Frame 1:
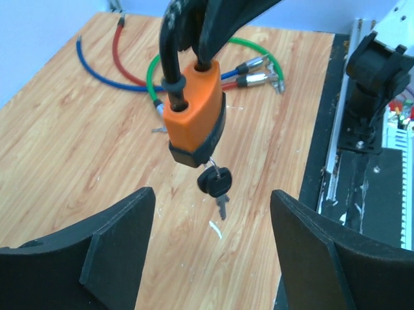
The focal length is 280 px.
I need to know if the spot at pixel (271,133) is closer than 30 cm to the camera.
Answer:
no
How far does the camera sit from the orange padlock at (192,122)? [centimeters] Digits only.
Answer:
13.2
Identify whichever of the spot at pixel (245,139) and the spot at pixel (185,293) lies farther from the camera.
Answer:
spot at pixel (245,139)
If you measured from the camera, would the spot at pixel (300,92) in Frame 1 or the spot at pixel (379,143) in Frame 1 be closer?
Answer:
spot at pixel (379,143) in Frame 1
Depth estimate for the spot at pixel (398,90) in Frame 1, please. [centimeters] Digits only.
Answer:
42.5
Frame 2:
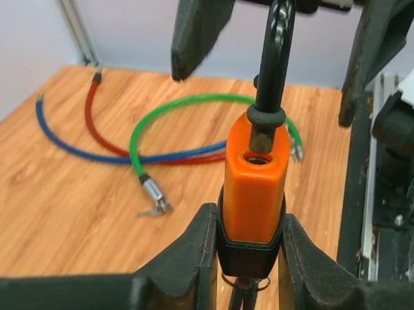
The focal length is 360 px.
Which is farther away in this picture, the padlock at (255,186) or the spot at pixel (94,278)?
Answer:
padlock at (255,186)
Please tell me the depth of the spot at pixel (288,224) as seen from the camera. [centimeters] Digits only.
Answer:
11.8
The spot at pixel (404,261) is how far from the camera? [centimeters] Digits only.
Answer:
43.6
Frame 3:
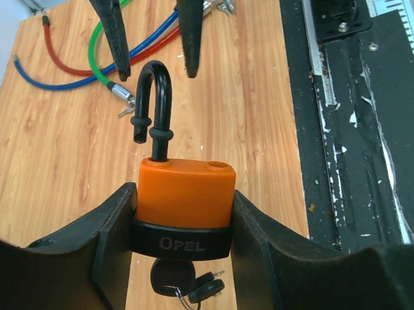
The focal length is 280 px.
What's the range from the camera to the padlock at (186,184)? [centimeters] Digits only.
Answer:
11.3
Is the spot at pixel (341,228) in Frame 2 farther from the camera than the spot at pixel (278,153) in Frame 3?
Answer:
yes
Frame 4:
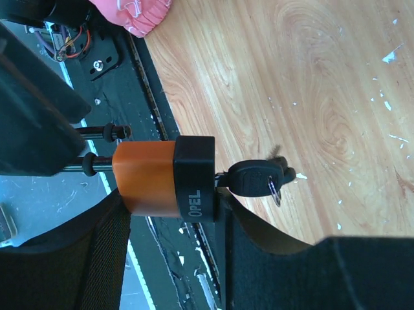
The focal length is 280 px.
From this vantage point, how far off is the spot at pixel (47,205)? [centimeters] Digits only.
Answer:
49.1
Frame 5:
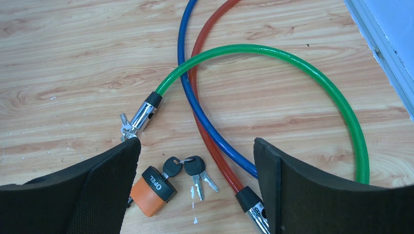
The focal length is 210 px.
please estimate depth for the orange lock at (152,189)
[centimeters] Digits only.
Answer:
24.5
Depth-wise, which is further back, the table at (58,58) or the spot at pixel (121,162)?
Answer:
table at (58,58)
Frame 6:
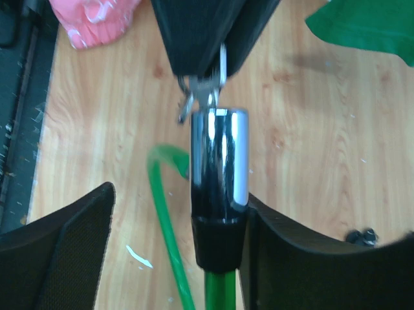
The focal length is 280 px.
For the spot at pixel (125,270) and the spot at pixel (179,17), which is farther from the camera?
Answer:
spot at pixel (125,270)
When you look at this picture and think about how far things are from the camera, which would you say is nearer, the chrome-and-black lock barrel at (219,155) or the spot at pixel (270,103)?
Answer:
chrome-and-black lock barrel at (219,155)
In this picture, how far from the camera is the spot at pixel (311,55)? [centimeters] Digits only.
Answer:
40.6
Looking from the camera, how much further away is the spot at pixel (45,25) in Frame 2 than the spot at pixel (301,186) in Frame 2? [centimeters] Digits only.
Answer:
33.7
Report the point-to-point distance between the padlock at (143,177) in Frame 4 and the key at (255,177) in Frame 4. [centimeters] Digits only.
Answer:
4.7
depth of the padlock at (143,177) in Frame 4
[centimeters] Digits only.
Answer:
11.0
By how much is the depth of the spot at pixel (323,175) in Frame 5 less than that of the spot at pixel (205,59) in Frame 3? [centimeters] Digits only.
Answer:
40.5
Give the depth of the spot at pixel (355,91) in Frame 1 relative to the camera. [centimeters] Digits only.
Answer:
48.3
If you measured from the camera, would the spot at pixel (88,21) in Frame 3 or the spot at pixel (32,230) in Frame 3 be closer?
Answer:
spot at pixel (32,230) in Frame 3
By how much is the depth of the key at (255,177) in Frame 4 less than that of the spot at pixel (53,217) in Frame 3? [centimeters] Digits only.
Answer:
36.3
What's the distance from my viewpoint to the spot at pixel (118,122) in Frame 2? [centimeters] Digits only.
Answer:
75.4
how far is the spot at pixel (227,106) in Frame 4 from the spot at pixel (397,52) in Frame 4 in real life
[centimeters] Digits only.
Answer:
16.0
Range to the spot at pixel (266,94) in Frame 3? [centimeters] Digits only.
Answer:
42.5
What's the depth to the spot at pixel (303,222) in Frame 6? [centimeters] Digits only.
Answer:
35.4
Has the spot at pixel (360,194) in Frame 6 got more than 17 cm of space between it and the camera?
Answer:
yes
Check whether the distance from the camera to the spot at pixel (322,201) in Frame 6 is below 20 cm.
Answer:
no
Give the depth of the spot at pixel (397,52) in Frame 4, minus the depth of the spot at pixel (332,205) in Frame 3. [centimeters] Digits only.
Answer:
-9.6
